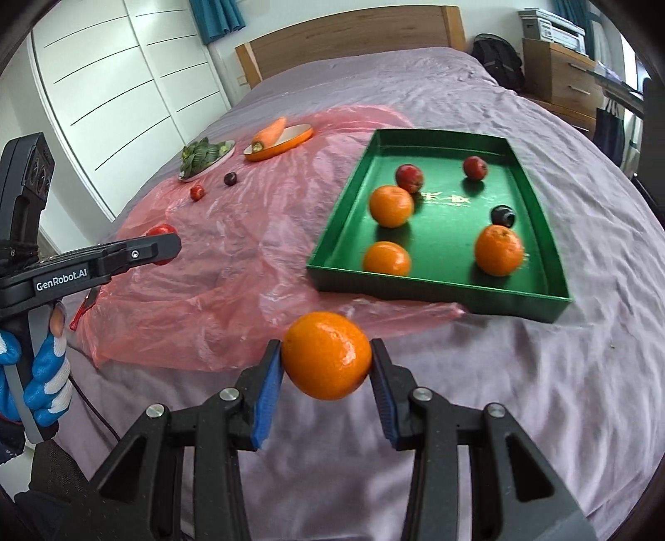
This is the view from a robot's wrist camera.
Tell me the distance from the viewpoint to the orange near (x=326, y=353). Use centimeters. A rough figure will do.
10
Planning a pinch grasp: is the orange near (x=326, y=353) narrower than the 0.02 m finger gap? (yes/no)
no
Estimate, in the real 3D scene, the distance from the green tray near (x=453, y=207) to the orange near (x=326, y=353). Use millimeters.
236
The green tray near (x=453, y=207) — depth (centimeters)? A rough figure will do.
25
